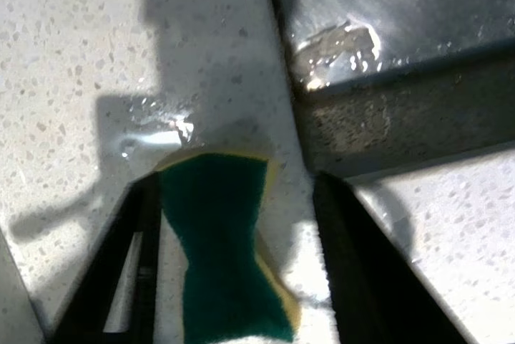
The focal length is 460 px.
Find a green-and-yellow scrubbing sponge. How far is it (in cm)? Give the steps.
Position in the image: (237, 302)
Endpoints: (213, 152), (243, 336)
Span in the image = √((243 - 213)² + (336 - 152)²) = 186 px
Real span ≈ 8.7 cm
Depth = focal length × real span / span in the image = 460 × 8.7 / 186 = 21.5 cm
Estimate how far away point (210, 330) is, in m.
0.218
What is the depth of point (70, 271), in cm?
24.2
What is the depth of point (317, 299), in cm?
23.1
